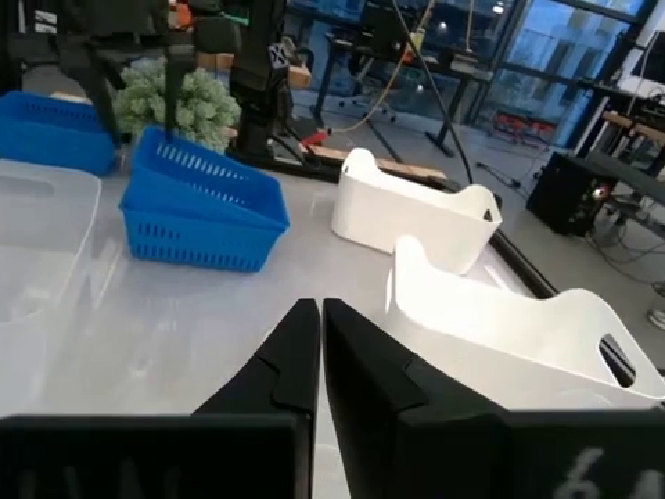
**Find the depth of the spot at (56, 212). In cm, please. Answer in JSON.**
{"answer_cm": 37.7}

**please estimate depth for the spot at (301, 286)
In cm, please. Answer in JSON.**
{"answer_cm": 45.1}

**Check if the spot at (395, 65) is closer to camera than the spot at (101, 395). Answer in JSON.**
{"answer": false}

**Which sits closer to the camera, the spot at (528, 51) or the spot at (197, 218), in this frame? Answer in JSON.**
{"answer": "spot at (197, 218)"}

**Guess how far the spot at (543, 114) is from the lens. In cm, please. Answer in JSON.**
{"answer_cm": 425.6}

